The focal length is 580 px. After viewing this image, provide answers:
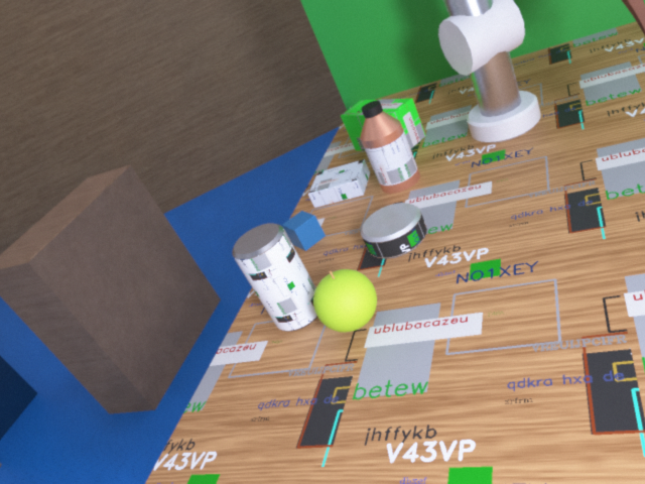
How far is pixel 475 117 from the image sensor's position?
2.971ft

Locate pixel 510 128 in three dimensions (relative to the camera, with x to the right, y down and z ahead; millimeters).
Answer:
(286, -173, 860)

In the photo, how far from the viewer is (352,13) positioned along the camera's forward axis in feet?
3.878

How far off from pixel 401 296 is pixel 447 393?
165 mm

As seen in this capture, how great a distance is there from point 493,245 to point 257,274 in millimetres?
281

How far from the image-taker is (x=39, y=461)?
216.3 cm

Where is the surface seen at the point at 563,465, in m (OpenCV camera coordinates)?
(0.183, 0.169, 0.426)

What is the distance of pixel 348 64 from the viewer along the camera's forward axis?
4.098ft

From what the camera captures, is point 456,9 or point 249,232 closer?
point 249,232

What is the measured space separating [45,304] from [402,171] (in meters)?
1.459

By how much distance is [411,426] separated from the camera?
20.33 inches

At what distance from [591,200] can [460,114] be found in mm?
407

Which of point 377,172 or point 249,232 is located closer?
point 249,232

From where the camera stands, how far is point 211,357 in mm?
2241

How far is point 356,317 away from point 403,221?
17.1 cm

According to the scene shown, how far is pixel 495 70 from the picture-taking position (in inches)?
32.98

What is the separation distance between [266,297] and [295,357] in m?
0.077

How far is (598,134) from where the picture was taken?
2.560 feet

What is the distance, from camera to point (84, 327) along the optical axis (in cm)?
191.5

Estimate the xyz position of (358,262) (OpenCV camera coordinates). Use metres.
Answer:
(0.048, 0.028, 0.771)
